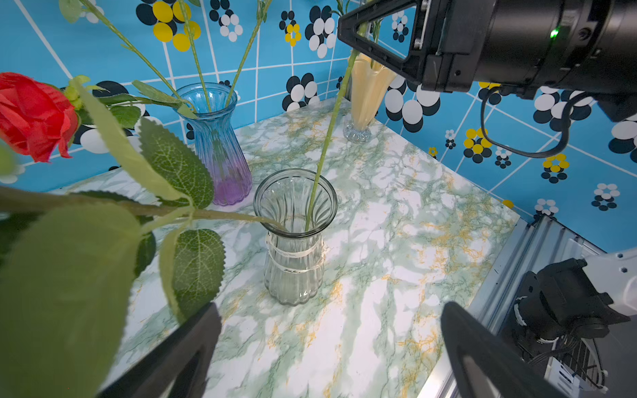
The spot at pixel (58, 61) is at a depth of 40.5 cm.
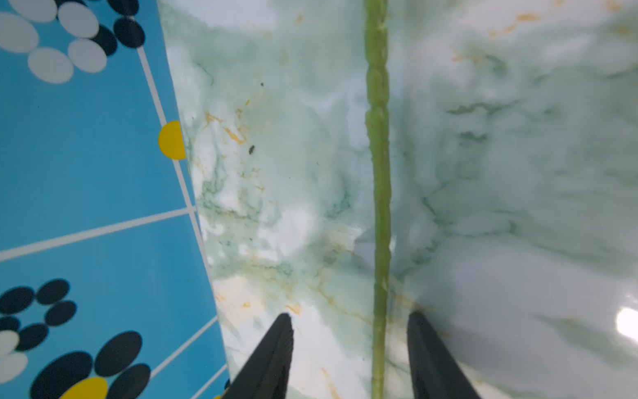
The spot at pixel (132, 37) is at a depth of 17.8 cm.
